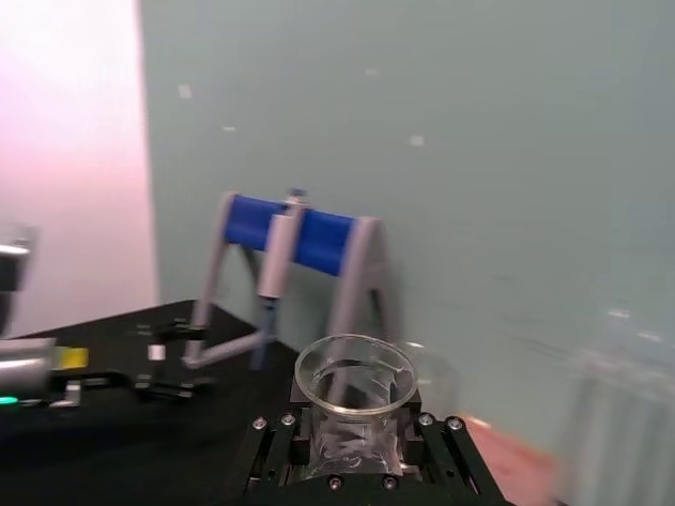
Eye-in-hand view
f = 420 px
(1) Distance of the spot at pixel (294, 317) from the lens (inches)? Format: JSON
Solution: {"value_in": 28.7}
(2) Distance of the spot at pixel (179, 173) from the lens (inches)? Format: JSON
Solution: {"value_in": 37.5}
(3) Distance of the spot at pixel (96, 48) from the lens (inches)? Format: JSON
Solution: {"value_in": 36.7}
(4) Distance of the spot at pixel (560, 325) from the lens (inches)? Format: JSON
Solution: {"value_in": 16.3}
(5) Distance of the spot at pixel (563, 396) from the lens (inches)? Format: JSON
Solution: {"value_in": 16.6}
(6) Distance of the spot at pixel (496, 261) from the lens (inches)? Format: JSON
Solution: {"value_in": 17.8}
